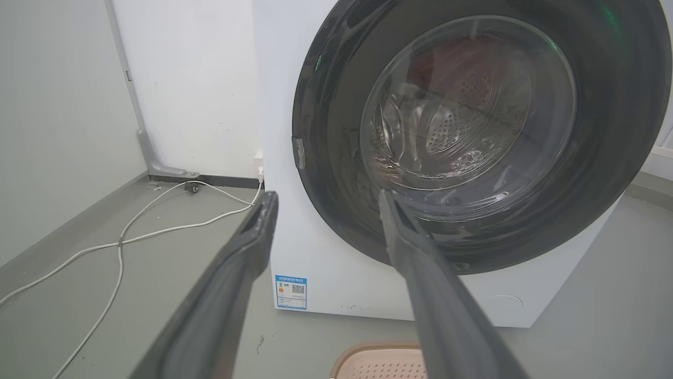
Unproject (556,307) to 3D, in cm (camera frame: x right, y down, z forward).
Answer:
(60.7, 34.7, 67.9)

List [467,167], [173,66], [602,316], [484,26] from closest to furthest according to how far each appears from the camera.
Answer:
[484,26], [467,167], [602,316], [173,66]

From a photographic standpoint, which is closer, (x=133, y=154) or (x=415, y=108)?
(x=415, y=108)

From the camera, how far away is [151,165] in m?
1.124

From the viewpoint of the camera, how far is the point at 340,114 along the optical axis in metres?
0.364

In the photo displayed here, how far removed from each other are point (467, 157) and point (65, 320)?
0.990 meters

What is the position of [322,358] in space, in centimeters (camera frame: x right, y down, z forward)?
(-2.7, 38.6, 55.2)

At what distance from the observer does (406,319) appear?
2.025 ft

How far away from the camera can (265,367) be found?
1.758 feet

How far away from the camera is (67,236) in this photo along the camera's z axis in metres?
0.858

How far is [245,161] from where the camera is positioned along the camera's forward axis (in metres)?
1.137

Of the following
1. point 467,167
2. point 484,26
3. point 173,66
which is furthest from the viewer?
point 173,66

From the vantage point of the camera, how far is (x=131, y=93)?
3.228 feet

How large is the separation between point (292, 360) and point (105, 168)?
95.1 centimetres

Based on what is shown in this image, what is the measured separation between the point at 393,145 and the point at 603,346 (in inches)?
28.73

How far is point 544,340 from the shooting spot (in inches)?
23.42

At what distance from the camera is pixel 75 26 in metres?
0.738

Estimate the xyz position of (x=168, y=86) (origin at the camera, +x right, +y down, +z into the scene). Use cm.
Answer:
(-63.8, -36.2, 97.4)

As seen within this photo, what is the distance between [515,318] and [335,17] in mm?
723

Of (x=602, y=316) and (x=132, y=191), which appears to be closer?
(x=602, y=316)

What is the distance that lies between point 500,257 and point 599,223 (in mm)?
195

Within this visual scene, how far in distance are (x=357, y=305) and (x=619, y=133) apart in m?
0.556

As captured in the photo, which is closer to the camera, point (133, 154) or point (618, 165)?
point (618, 165)
